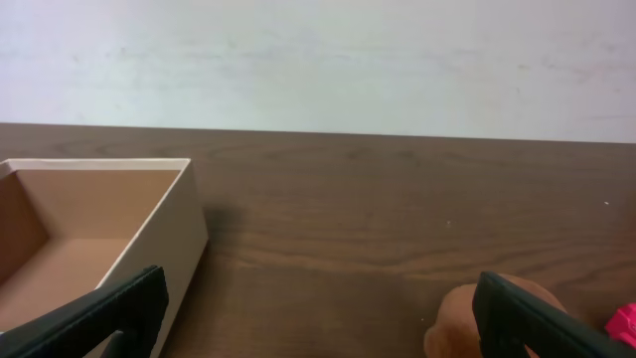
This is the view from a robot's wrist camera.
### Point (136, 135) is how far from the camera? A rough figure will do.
Its depth is about 24 inches.

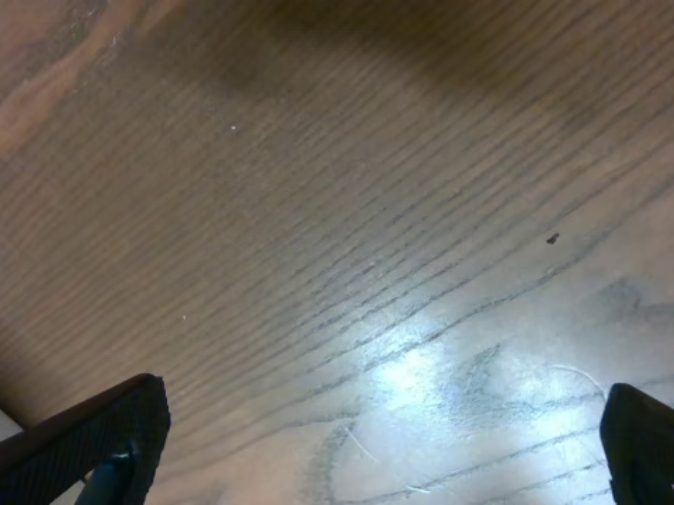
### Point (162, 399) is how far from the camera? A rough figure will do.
Its depth is about 4 inches.

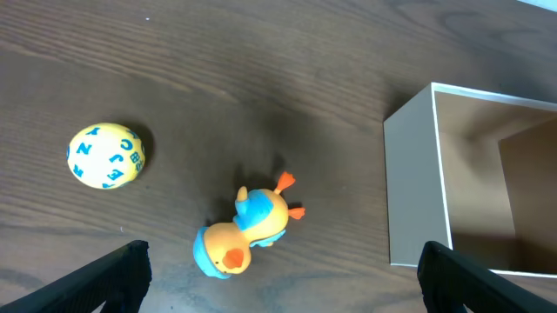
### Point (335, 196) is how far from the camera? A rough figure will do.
Its depth is about 14 inches.

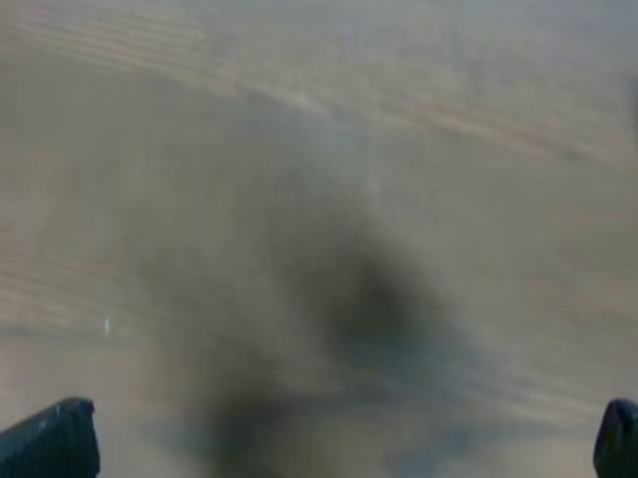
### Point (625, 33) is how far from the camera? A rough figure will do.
Its depth is about 17 inches.

